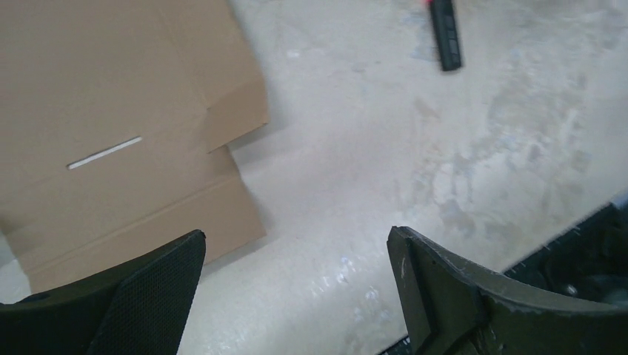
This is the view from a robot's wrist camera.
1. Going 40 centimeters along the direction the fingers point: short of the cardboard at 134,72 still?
Nope.
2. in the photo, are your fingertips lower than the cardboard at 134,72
Yep.
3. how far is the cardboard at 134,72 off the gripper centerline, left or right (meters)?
Compared with the fingertips, the cardboard at 134,72 sits off to the side by 0.15 meters to the left.
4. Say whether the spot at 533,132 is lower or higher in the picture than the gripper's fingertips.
In the picture, the spot at 533,132 appears higher than the gripper's fingertips.
